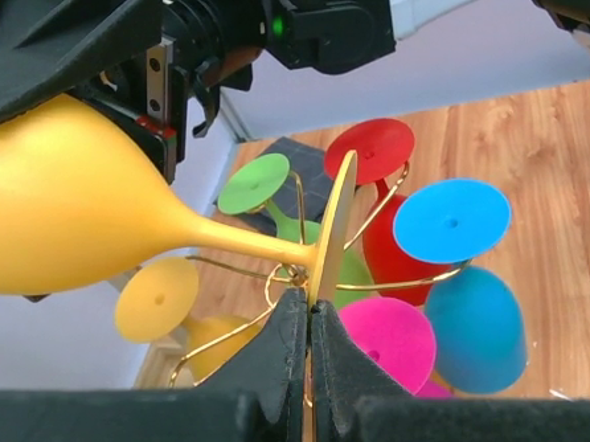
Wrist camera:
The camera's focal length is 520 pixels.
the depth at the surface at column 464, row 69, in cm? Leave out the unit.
94.1
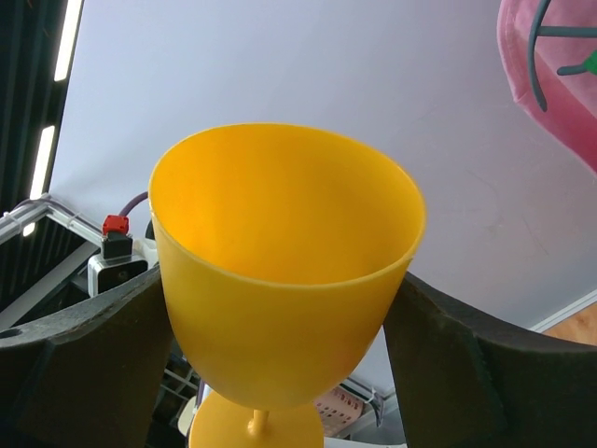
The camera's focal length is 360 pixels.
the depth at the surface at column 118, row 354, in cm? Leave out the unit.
9.6
